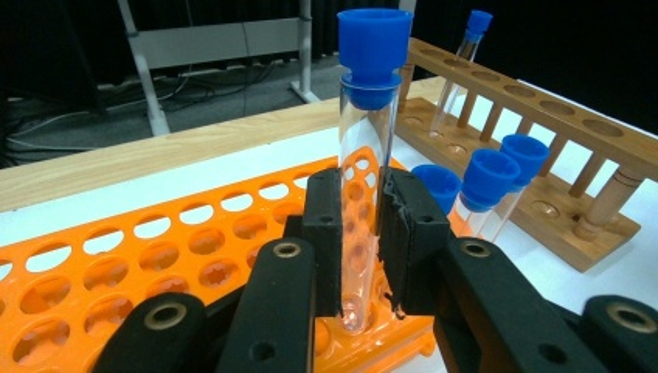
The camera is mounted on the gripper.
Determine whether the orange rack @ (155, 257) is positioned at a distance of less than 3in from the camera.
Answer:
No
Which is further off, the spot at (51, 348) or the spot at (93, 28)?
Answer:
The spot at (93, 28)
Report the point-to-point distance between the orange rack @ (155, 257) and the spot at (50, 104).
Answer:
76.0in
